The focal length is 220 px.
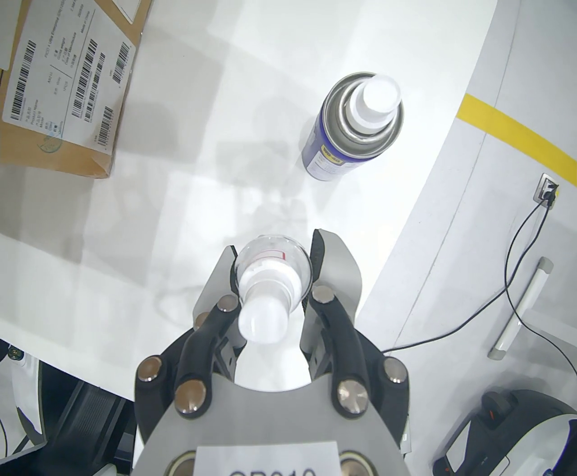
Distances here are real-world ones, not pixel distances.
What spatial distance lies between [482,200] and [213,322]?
105.8cm

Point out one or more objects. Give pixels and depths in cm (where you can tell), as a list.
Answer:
- upright spray can (354, 130): 11.0 cm
- clear bottle (271, 279)

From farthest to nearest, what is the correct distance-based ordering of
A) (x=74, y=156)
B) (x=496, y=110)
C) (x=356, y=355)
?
1. (x=496, y=110)
2. (x=74, y=156)
3. (x=356, y=355)

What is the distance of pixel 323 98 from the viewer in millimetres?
204

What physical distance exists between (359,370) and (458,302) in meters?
1.046

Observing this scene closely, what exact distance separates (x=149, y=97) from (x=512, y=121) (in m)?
1.191

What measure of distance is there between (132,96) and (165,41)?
0.060 m

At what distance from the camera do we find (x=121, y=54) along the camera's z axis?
0.171 metres

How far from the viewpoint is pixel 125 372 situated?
0.241 m

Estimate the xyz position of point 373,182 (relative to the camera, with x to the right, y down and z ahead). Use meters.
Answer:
(0.091, -0.057, 0.218)

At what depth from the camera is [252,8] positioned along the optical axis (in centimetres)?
18.7

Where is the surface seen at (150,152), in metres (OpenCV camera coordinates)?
(-0.129, -0.084, 0.205)

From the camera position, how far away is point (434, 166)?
74.3 centimetres

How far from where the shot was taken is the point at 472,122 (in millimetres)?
739

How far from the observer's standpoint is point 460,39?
0.196 meters

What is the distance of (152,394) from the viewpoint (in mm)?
63

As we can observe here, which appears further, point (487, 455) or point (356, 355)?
point (487, 455)

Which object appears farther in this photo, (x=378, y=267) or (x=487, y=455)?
(x=487, y=455)
